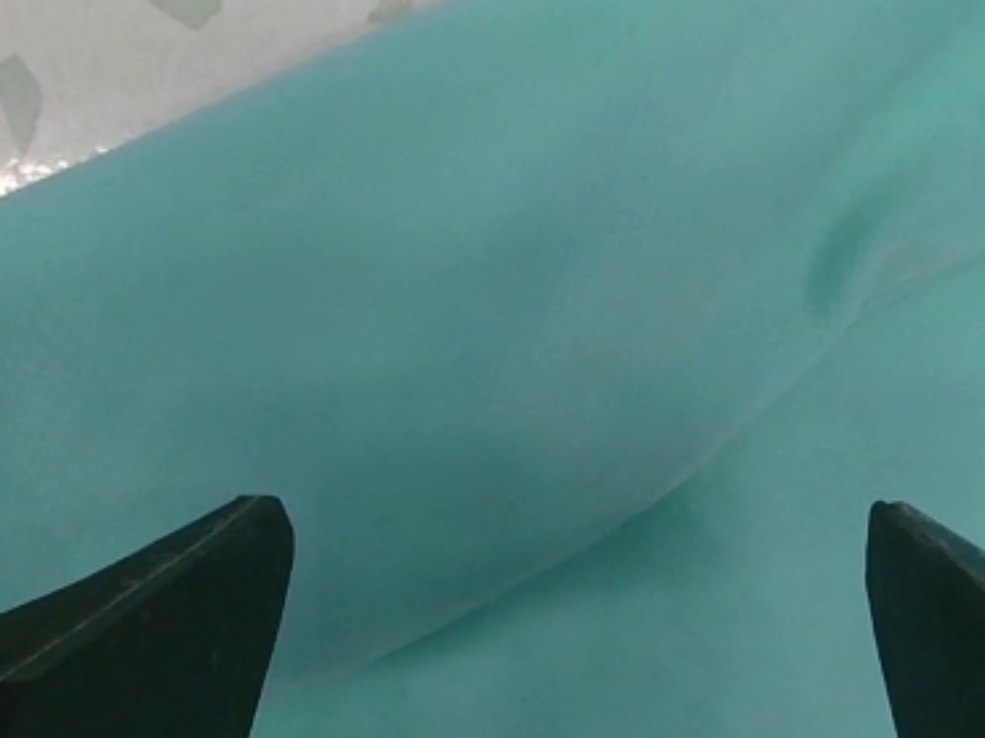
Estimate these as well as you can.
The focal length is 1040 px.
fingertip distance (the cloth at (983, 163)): 120 mm.
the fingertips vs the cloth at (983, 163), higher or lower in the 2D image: Lower.
